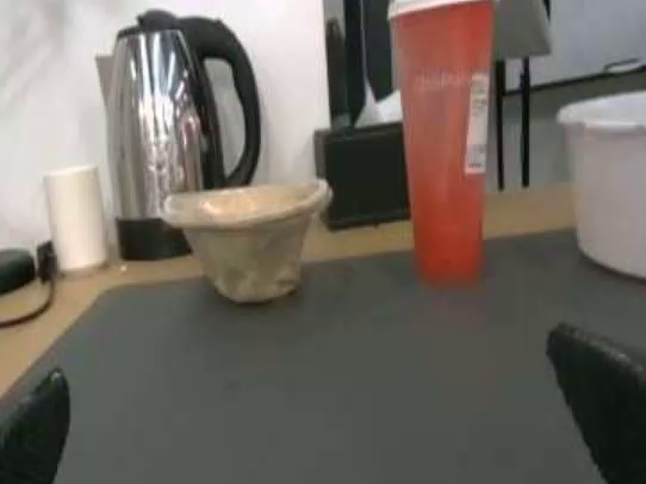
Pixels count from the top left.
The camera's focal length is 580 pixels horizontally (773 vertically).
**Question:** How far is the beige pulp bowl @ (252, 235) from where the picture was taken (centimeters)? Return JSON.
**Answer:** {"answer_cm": 46.3}

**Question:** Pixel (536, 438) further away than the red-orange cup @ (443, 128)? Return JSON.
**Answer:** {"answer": false}

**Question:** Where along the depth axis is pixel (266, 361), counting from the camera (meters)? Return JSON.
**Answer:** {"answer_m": 0.391}

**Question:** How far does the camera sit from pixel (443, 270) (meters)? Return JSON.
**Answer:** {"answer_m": 0.515}

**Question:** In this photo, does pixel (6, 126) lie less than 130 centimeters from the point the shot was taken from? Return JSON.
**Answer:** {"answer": true}

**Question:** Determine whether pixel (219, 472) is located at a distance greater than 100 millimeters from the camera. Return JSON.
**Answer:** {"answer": true}

